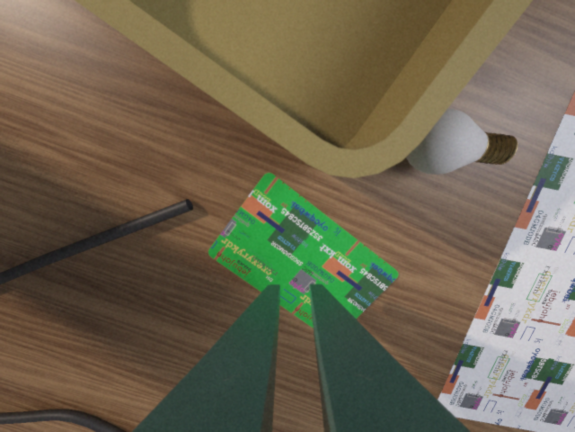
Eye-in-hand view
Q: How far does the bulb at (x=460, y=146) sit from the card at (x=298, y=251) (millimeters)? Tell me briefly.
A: Best guess: 80 millimetres.
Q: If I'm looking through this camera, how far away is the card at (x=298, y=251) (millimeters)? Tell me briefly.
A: That's 126 millimetres.
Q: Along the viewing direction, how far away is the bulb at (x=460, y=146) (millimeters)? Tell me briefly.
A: Close to 88 millimetres.
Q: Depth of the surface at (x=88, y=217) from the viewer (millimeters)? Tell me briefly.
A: Estimated at 126 millimetres.
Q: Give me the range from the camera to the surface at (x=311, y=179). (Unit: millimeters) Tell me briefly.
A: 117 millimetres from the camera.
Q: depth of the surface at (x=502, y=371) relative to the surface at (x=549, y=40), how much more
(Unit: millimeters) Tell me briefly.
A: My estimate is 40 millimetres.
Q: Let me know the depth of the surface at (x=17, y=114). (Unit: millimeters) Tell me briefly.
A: 114 millimetres, roughly.
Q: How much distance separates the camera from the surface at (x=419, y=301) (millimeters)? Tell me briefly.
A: Looks like 132 millimetres.
